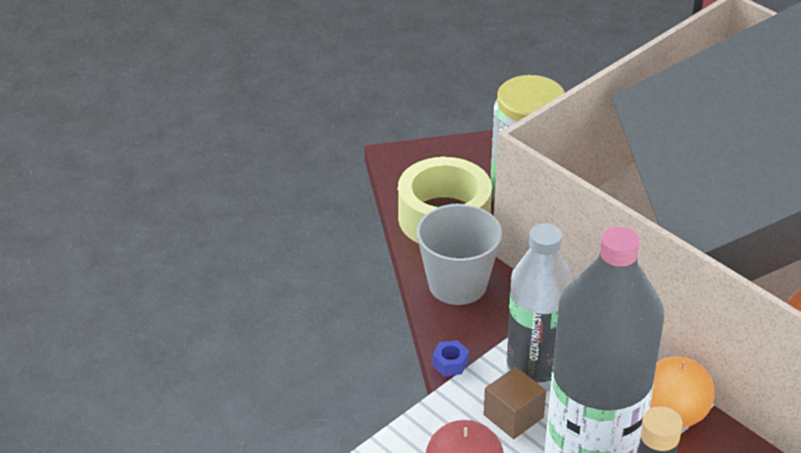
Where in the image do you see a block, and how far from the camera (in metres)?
[514,402], 1.328 metres

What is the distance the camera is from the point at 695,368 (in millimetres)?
1333

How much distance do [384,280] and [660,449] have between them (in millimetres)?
1575

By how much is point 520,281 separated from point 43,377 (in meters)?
1.368

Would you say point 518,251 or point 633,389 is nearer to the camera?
point 633,389

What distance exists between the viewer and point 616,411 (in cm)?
117.3

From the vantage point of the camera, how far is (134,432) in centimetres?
234.3

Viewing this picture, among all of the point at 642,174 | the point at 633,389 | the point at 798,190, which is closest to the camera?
the point at 633,389

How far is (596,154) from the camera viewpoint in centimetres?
159.1

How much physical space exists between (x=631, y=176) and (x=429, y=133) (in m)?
1.341

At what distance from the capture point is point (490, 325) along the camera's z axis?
146.6 cm

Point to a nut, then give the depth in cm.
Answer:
(452, 352), 142.7 cm

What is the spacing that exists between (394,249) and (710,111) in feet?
1.249

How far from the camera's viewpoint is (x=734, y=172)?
1374mm

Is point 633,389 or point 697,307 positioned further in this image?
point 697,307

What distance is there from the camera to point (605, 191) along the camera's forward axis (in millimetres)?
1626

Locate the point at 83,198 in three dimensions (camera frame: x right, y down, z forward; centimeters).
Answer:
(-64.4, -5.7, 280.8)

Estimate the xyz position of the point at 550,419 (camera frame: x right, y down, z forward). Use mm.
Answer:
(134, 173, 1235)

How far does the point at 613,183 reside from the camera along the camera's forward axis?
5.369ft
